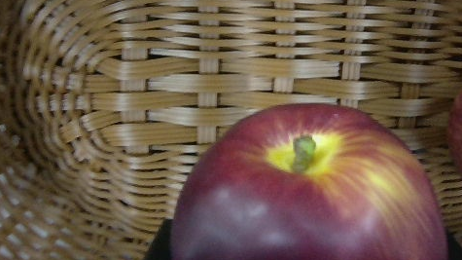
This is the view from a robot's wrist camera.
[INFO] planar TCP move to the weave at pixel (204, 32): left: 3.9 centimeters / up: 7.1 centimeters
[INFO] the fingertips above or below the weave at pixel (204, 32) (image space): below
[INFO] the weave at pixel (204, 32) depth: 20.3 centimeters
